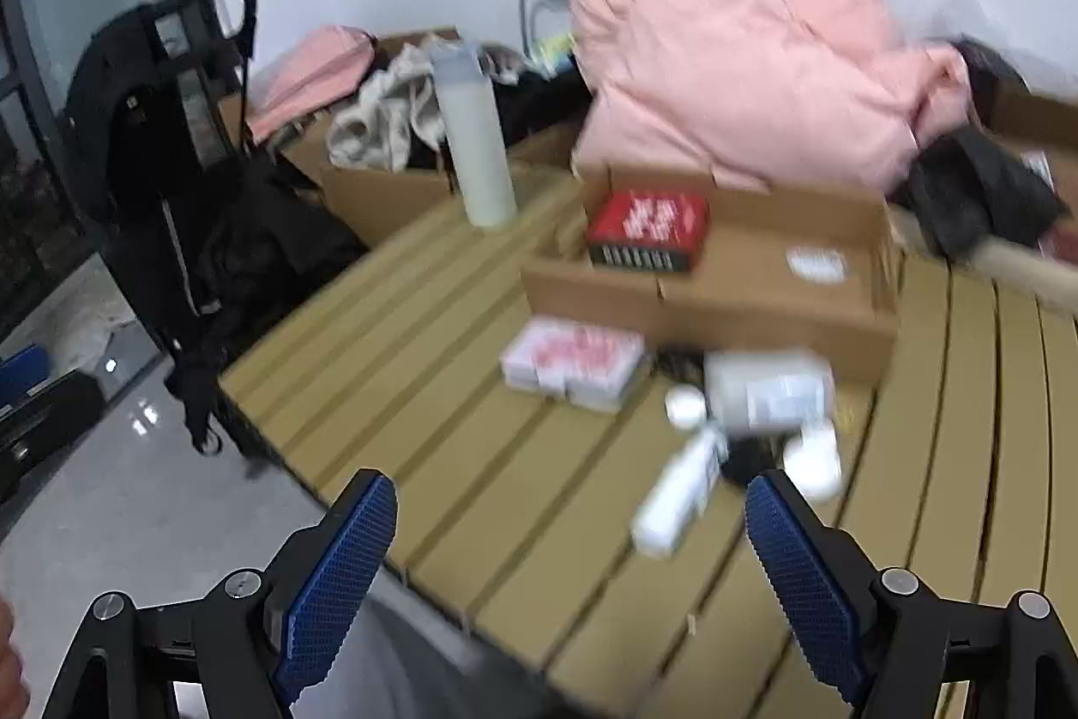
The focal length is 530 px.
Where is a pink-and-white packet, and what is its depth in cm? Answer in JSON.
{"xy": [571, 359], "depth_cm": 42.2}
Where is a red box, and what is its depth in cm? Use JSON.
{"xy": [647, 230], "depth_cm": 52.0}
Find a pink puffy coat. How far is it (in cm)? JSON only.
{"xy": [734, 77], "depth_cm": 50.0}
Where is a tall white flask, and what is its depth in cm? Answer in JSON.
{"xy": [473, 135], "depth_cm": 55.3}
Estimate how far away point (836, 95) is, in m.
0.469
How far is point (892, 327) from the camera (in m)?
0.335
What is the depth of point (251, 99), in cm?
125.2
